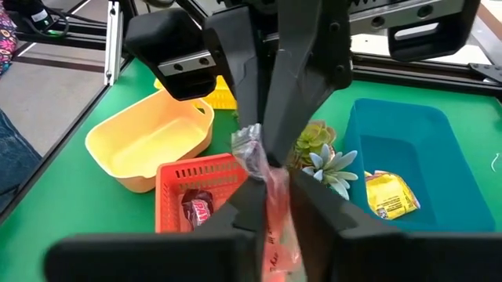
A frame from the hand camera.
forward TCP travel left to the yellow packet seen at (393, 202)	0.170 metres
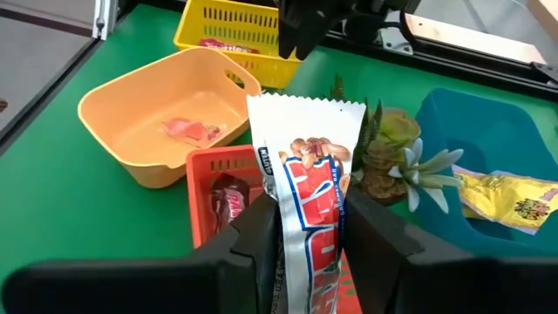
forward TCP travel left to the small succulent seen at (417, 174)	0.105 metres
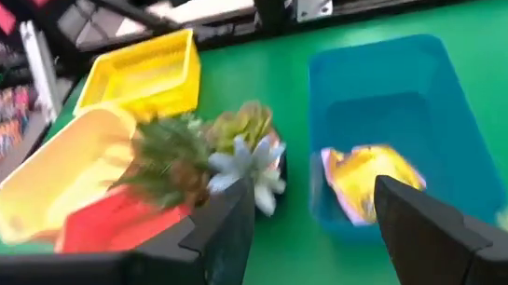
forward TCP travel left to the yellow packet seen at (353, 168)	0.149 metres
